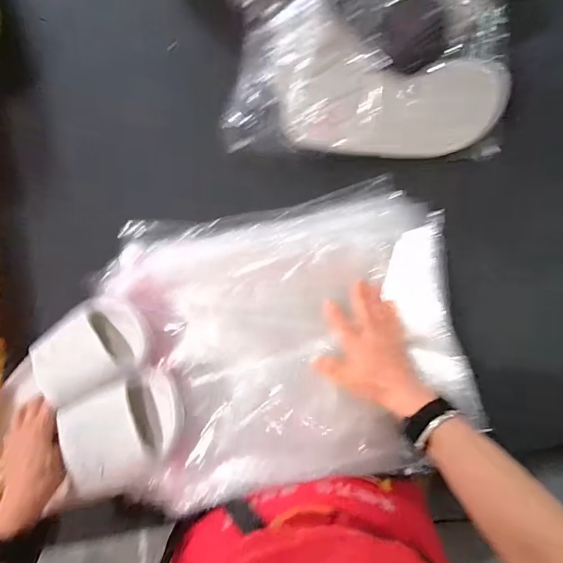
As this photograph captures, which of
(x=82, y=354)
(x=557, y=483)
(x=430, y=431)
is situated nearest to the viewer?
(x=430, y=431)

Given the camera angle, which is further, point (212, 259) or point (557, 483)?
point (557, 483)

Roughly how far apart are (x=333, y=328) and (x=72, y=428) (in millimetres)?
314

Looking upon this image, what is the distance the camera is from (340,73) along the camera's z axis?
0.465 metres

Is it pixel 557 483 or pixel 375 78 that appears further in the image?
pixel 557 483

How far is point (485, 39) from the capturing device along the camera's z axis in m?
0.436

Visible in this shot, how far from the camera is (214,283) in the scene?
1.596 feet

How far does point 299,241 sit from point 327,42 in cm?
23.7

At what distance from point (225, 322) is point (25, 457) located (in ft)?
0.830

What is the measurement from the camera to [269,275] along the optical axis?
0.495 meters

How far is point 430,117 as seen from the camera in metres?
0.482

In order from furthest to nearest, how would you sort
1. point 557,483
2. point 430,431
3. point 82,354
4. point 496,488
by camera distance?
point 557,483, point 82,354, point 430,431, point 496,488

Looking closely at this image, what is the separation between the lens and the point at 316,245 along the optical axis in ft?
1.610

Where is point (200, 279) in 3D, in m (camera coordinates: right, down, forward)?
(-0.103, -0.002, 0.484)

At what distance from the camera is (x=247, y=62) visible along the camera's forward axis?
1.714 feet

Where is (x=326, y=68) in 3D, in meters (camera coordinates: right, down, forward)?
(0.055, -0.261, 0.465)

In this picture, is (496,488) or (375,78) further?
(375,78)

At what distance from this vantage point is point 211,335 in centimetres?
48.0

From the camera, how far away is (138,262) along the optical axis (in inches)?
18.67

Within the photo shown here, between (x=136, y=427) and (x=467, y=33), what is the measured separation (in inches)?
22.94

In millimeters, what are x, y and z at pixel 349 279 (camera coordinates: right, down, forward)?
(89, -2, 496)

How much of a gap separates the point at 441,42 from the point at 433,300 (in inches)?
11.80

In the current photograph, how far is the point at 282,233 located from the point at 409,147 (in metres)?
0.203
